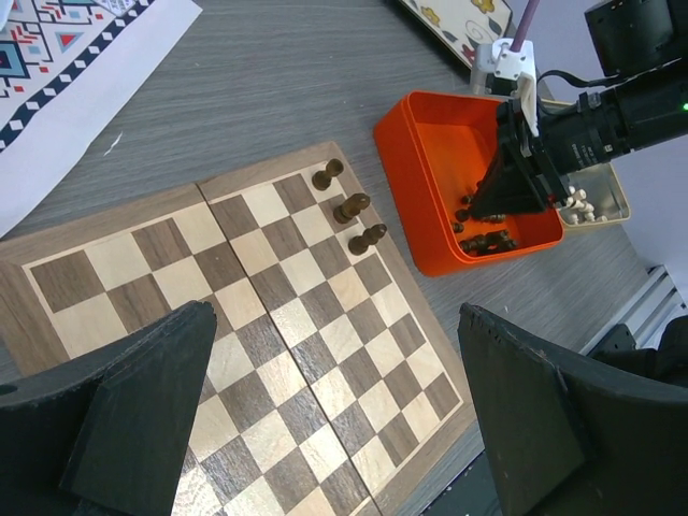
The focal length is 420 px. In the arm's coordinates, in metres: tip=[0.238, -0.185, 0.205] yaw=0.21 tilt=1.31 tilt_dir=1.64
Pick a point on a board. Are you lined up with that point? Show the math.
Board: at (335, 400)
Where the gripper would land if it went straight down: (220, 370)
Offset right in the image ≈ 0.088 m
Offset up in the image ≈ -0.016 m
Image right, in the arm's axes = (cos(yaw), sin(yaw)) = (cos(0.21), sin(0.21)) = (0.978, 0.208)
Image up, in the arm's axes = (-sin(yaw), cos(yaw)) = (-0.208, 0.978)
Move = offset right × image right + offset up × image up = 0.088 × (0.978, 0.208) + (-0.016) × (-0.208, 0.978) = (0.089, 0.003) m
Target = tip + move = (0.238, -0.185) + (0.089, 0.003) = (0.327, -0.182) m
Distance to move = √(0.089² + 0.003²) = 0.089 m
Lined up (within 0.02 m)? 0.089 ≥ 0.02, so no
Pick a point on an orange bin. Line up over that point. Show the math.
Orange bin: at (435, 140)
Where the gripper would land if it went straight down: (220, 370)
Offset right in the image ≈ 0.228 m
Offset up in the image ≈ 0.287 m
Image right, in the arm's axes = (cos(yaw), sin(yaw)) = (cos(0.21), sin(0.21)) = (0.978, 0.208)
Image up, in the arm's axes = (-sin(yaw), cos(yaw)) = (-0.208, 0.978)
Move = offset right × image right + offset up × image up = 0.228 × (0.978, 0.208) + 0.287 × (-0.208, 0.978) = (0.163, 0.328) m
Target = tip + move = (0.238, -0.185) + (0.163, 0.328) = (0.401, 0.143) m
Distance to move = √(0.163² + 0.328²) = 0.366 m
Lined up before the move (within 0.02 m)? 0.366 ≥ 0.02, so no
